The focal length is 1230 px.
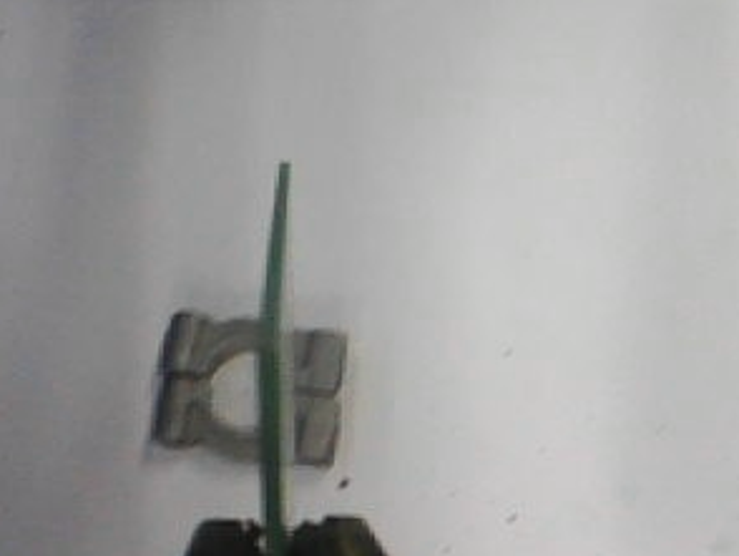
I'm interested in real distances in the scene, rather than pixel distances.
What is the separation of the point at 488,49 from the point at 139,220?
0.407 feet

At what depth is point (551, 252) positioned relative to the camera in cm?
37.5

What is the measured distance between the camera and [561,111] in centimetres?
39.3

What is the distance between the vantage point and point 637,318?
36.7cm

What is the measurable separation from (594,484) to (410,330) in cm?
6.8

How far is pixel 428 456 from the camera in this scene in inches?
13.88

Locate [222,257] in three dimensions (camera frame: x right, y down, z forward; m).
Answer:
(-0.045, -0.006, 0.377)

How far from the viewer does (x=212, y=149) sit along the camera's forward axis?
0.391 meters

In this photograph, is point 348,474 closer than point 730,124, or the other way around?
point 348,474

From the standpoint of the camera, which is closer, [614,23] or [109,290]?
[109,290]

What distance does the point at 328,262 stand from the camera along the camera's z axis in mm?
376

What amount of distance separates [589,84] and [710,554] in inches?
5.82

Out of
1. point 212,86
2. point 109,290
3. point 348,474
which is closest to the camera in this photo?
point 348,474

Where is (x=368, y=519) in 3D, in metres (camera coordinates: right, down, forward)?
(0.000, 0.068, 0.347)

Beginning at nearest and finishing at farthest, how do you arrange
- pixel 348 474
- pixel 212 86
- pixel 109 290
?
pixel 348 474 < pixel 109 290 < pixel 212 86

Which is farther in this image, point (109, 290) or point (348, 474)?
point (109, 290)

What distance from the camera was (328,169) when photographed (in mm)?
387

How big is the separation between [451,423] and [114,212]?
124 mm

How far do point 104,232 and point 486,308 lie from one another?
0.120 metres

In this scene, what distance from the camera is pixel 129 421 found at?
358 millimetres

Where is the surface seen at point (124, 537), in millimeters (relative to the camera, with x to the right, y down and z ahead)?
(-70, 74, 345)

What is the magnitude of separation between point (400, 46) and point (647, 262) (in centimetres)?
10.5

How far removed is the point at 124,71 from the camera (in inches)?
15.83
